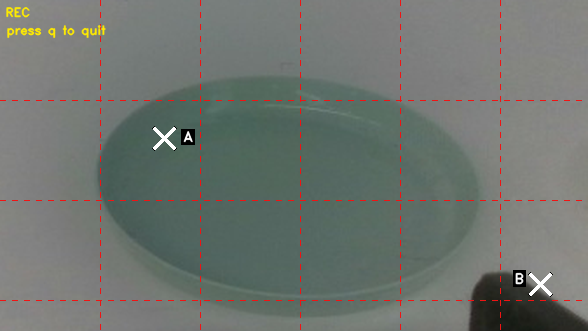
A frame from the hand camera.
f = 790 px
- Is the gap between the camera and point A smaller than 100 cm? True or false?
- true
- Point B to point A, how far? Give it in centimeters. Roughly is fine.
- 21 cm
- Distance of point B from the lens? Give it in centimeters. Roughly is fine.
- 37 cm
